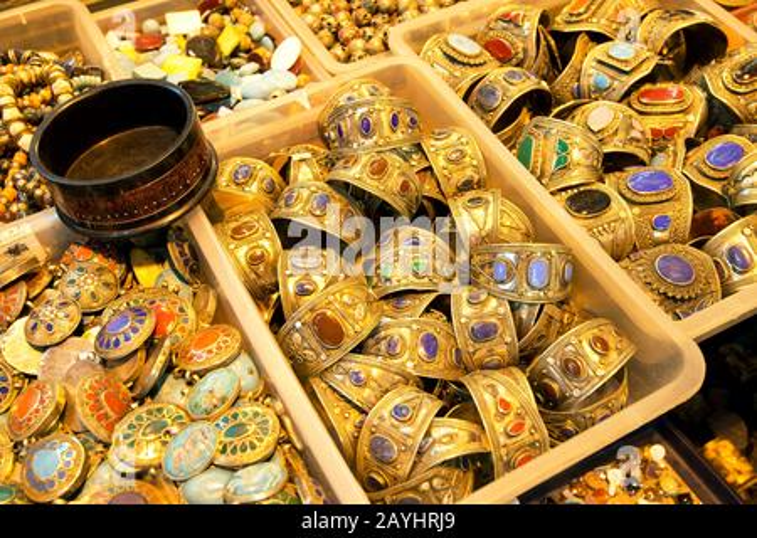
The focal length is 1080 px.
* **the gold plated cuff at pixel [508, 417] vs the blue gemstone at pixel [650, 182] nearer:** gold plated cuff
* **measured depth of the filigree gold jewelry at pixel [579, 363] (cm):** 60.9
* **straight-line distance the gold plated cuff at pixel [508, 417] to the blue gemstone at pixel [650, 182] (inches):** 7.7
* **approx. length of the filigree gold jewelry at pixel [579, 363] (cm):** 6.0
